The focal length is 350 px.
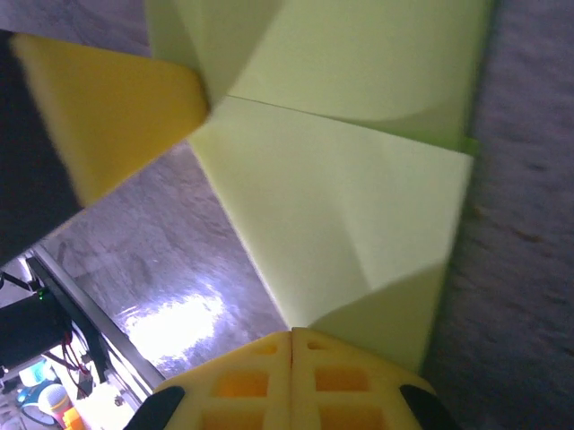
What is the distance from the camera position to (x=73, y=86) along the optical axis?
0.07 m

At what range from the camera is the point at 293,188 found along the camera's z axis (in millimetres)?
83

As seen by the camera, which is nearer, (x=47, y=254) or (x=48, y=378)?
(x=47, y=254)

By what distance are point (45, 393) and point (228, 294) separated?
0.84m

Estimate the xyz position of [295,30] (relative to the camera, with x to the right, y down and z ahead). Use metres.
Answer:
(0.001, -0.036, 0.069)

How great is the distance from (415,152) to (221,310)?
0.10m

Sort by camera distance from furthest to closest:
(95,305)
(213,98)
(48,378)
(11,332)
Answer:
1. (48,378)
2. (11,332)
3. (95,305)
4. (213,98)

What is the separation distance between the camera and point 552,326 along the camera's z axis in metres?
0.06

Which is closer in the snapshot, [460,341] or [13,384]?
[460,341]

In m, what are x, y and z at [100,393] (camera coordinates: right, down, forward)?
(-0.206, 0.195, 0.379)

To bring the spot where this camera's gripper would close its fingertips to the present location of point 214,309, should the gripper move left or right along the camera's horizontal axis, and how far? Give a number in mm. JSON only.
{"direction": "left", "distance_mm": 29}

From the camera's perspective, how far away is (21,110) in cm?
6.8

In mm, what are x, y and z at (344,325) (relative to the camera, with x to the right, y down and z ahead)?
(14, 27, 86)

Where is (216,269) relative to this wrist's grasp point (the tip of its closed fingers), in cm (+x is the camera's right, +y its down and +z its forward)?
(-2.6, -1.7, 3.0)

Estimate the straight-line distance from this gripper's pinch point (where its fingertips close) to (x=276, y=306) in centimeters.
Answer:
1.5

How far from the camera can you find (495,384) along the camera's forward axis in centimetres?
6.5

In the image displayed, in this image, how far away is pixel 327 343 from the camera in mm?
82

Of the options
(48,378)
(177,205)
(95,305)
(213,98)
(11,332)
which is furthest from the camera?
(48,378)

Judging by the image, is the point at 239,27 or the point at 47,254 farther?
the point at 47,254

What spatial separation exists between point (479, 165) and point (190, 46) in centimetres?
7.7

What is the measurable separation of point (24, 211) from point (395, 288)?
0.08 m

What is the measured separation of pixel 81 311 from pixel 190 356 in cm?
22.9

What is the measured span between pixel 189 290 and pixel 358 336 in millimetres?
83

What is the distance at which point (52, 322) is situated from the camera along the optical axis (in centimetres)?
36.0

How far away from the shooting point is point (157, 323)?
188 mm

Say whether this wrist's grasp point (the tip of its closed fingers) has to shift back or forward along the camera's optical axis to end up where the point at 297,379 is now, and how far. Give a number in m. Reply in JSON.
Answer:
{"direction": "back", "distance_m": 0.026}

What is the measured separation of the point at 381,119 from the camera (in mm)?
63
